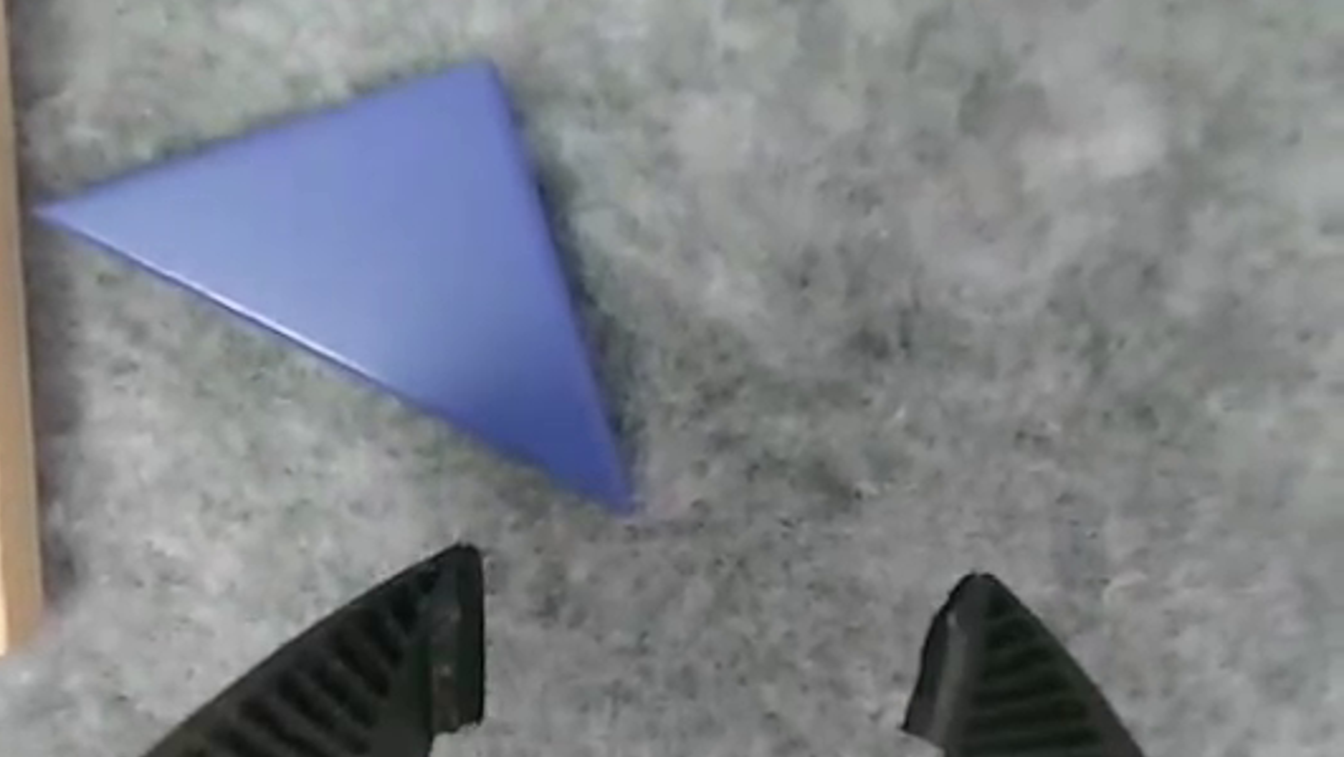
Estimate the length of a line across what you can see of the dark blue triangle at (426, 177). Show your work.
True size ≈ 3.4 cm
Endpoints: (333, 361), (485, 63)
Size in the image = √((485 − 333)² + (361 − 63)²) = 335 px
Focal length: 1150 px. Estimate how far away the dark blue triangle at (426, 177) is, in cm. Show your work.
Depth = focal length × true size ÷ size in the image = 1150 × 3.4 ÷ 335 = 11.7 cm
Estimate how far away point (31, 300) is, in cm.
12.6
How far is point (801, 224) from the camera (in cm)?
12.6
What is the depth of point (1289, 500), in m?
0.134
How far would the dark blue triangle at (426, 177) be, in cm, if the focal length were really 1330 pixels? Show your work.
Depth = focal length × true size ÷ size in the image = 1330 × 3.4 ÷ 335 = 13.5 cm
